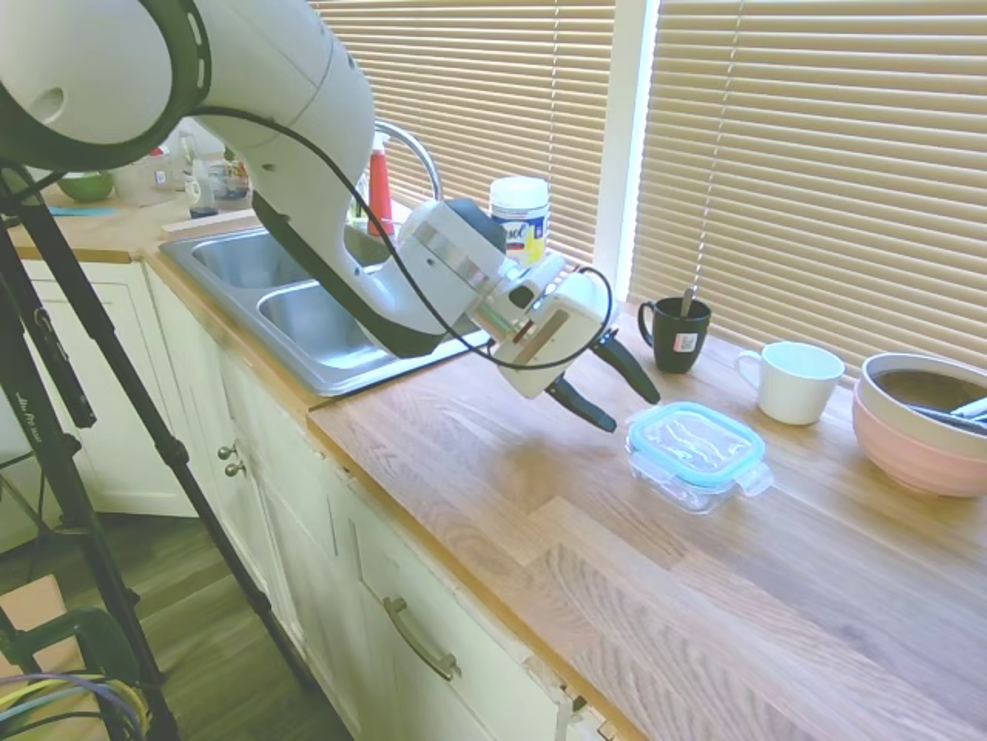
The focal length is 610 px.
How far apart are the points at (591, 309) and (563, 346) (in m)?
0.07
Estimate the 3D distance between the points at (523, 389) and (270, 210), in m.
0.41
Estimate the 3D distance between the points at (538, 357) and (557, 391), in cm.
5.9
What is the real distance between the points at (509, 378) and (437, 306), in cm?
21.2
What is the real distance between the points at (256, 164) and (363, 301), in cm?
16.0
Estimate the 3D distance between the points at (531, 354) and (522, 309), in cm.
8.1
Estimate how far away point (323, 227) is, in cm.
48.7
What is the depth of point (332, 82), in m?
0.41
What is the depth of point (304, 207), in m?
0.47
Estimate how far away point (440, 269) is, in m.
0.60
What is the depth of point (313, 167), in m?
0.44
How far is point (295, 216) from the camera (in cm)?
47.1
